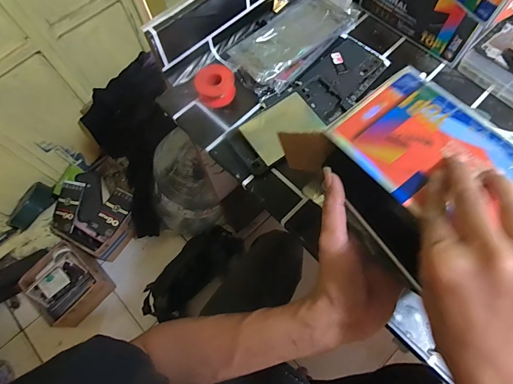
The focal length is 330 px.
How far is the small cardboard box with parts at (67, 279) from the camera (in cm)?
106.6
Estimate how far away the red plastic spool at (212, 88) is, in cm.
46.2
